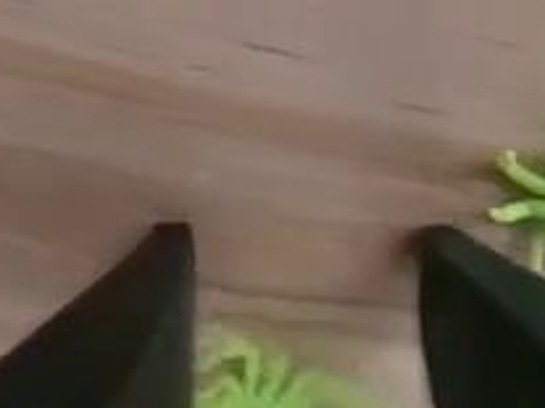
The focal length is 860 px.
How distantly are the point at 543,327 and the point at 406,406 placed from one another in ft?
0.190

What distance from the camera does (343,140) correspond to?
98 mm

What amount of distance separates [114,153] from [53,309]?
0.027m

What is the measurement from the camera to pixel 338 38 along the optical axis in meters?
0.089

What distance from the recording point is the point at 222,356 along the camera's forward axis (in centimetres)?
12.1

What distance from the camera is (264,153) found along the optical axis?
98mm

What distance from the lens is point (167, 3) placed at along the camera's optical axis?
8.5cm

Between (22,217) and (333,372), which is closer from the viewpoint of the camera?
(22,217)

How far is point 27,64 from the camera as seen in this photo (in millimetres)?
88

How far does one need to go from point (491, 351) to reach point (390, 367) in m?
0.043

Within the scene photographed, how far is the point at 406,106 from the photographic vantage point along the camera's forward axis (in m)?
0.096

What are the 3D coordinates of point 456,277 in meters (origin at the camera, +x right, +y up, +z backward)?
(0.019, -0.007, -0.092)

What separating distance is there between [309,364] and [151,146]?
4.4cm

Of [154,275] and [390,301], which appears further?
[390,301]

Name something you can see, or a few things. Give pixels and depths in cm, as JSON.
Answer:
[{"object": "yellow-green spider", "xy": [264, 404], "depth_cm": 12.9}]

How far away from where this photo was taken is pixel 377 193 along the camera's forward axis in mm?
104

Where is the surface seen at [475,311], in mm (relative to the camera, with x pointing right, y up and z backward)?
(20, -10, -87)

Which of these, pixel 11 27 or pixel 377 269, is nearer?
pixel 11 27
